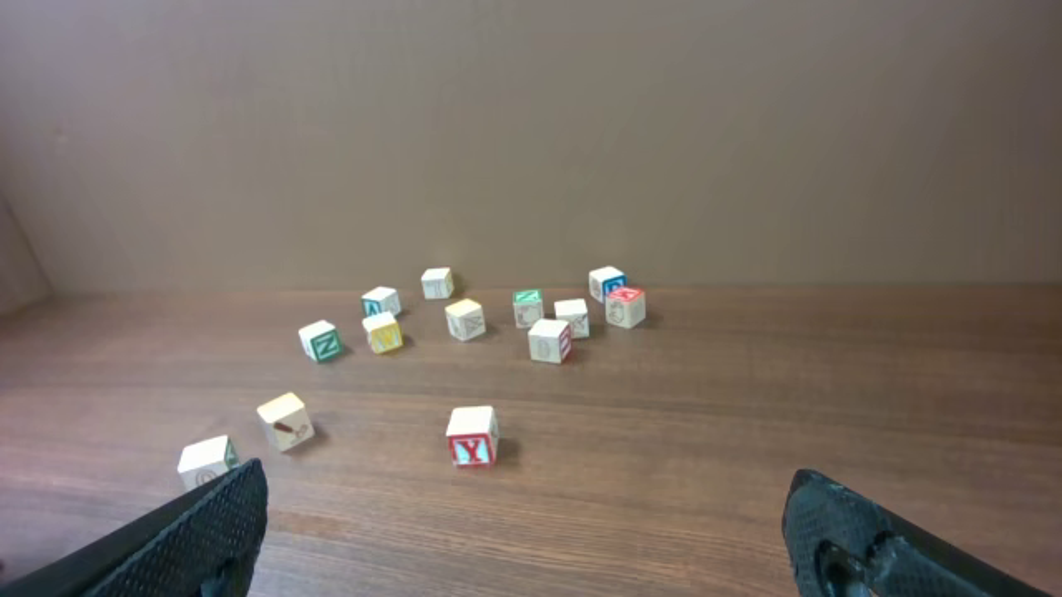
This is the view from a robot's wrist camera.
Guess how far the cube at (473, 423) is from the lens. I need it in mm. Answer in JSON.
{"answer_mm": 382}
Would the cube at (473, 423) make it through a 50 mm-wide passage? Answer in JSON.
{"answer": true}
